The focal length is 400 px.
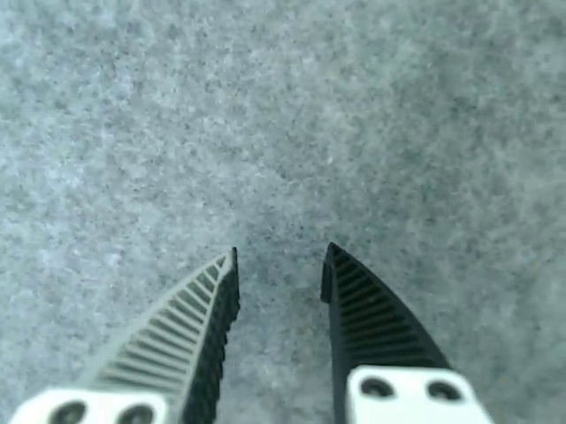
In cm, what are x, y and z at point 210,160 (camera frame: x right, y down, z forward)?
(-2.1, -1.6, 11.8)

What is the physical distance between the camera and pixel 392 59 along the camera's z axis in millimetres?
114

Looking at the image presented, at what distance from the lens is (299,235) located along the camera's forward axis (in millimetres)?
124

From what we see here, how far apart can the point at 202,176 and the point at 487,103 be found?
0.087 meters

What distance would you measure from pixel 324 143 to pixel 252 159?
0.022m

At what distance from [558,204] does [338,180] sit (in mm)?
70

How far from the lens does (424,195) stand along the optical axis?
12.3cm

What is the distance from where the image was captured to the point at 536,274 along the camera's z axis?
0.429 ft

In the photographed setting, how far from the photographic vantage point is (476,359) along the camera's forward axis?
0.137 metres

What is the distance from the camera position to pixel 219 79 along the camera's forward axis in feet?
0.371

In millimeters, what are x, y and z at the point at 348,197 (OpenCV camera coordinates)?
(20, -5, 122)

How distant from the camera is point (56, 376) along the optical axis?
131 millimetres

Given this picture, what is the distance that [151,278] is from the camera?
12.5cm

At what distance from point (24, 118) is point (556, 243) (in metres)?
0.166

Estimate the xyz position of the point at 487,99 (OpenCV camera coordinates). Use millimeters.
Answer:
(60, -34, 118)

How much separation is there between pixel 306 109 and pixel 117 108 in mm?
54

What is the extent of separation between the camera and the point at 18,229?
120 mm

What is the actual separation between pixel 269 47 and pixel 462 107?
0.059 m
